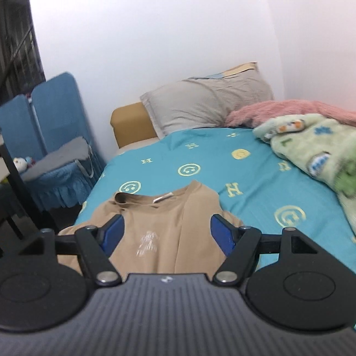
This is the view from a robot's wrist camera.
Find the distance between the surface at column 48, row 130 and the camera. Answer in centimetres. Leave out the unit.
114.9
Could you estimate how much farther the grey pillow located at column 205, row 101 is from the camera than the green patterned blanket located at column 333, row 158 in centimetres? Leave out the unit.
53.3
Is the camera closer to the surface at column 108, row 157 than to the surface at column 316, row 174?
No.
Not the pixel distance, the real one: how far is the surface at column 41, row 74 from the grey pillow located at column 205, row 101 in centimetres? Leave out the unit.
114.0
Give me the range from the camera to the tan headboard located at column 131, row 122. Answer in centimetres. Leave out the unit.
105.4
